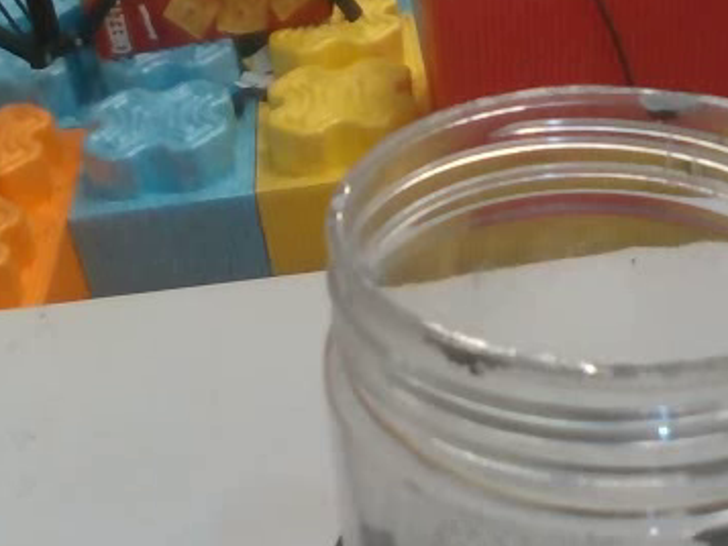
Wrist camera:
which one closer to camera, the surface at (400, 37) or the surface at (233, 337)? Answer: the surface at (233, 337)
Who's farther from the camera here, the surface at (121, 206) or the surface at (223, 304)? Answer: the surface at (121, 206)
From the camera, how far is the surface at (70, 475)? Answer: approximately 584 mm
I'd like the distance from the camera to the surface at (74, 104). Answer: approximately 1082 mm
